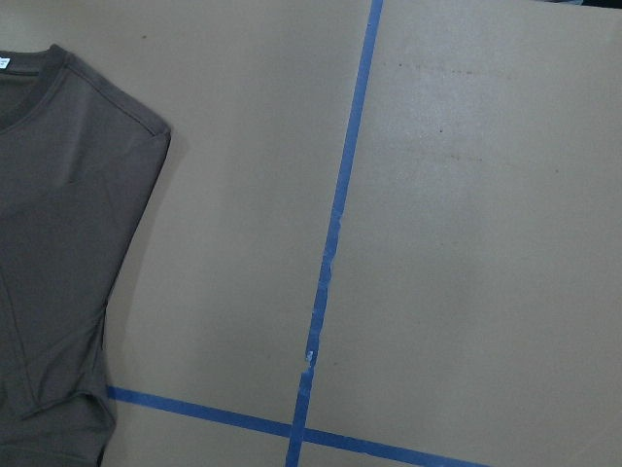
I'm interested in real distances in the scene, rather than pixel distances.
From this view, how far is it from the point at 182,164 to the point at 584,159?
345 mm

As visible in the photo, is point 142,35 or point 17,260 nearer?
point 17,260

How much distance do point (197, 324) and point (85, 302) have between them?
0.102 metres

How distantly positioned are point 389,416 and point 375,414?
0.011 metres

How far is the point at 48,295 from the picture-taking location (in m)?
0.390

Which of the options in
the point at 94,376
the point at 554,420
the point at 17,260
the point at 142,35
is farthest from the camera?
the point at 142,35

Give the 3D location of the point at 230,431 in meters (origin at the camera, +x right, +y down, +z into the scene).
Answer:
(-0.065, 0.158, 0.357)

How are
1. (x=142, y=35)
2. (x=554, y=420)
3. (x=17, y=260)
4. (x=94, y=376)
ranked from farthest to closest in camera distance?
1. (x=142, y=35)
2. (x=17, y=260)
3. (x=94, y=376)
4. (x=554, y=420)

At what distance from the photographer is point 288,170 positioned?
1.293 ft

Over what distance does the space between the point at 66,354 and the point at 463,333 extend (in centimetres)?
32.7

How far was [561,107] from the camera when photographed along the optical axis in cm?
38.4

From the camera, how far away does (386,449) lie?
1.130ft

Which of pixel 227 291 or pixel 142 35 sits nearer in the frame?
pixel 227 291

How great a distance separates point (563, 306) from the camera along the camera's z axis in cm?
35.3

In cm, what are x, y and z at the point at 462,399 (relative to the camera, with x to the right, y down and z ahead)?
(11.6, 12.9, 34.6)

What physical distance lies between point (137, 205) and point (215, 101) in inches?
4.63

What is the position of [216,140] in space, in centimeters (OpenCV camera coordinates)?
(-8.7, -8.2, 40.6)

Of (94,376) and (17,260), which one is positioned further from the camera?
(17,260)

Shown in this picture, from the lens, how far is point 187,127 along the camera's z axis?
0.411 metres

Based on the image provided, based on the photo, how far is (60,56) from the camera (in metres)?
0.431

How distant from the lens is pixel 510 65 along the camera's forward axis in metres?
0.395

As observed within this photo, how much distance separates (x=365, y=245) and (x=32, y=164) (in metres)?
0.316

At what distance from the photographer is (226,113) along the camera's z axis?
410mm
